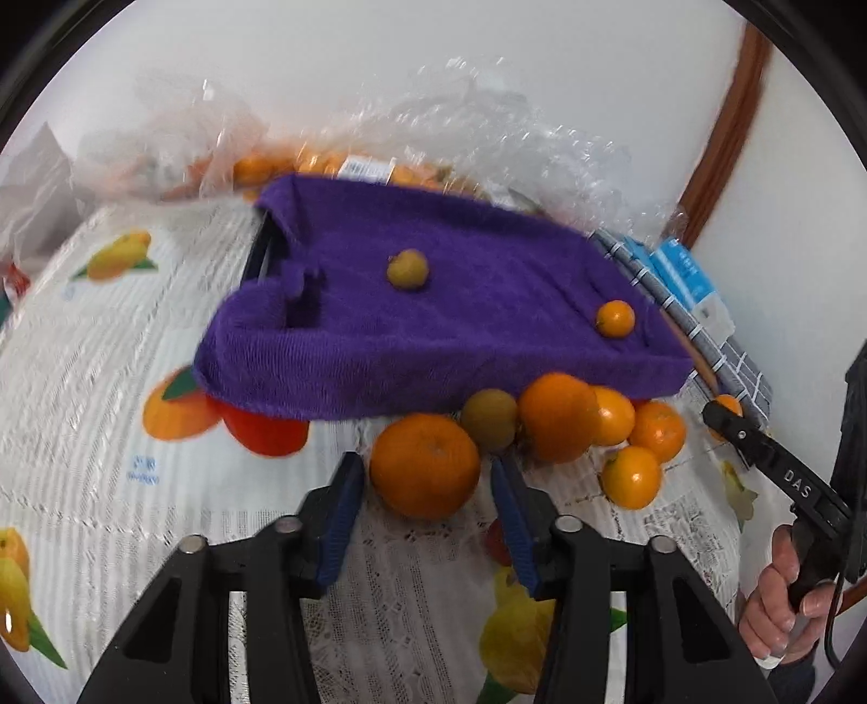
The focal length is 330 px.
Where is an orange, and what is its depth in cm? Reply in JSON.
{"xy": [426, 465], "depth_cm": 10.8}
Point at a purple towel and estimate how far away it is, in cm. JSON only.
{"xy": [320, 338], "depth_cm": 11.8}
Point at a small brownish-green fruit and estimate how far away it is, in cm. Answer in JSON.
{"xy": [407, 272], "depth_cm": 19.8}
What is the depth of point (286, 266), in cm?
17.7
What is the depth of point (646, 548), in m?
0.06
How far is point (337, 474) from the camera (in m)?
0.10
